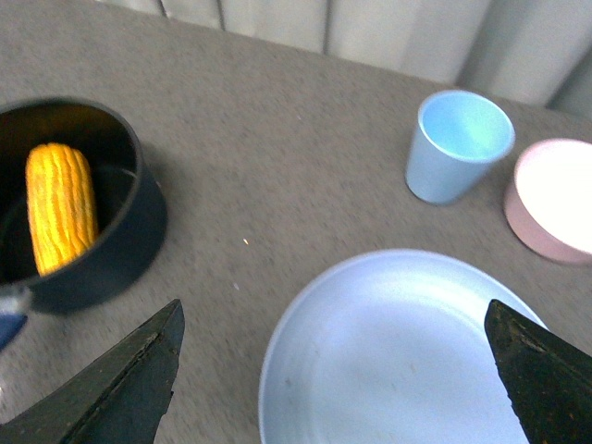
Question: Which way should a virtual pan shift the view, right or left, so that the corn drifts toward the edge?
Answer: right

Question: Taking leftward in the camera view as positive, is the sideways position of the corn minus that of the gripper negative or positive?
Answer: positive

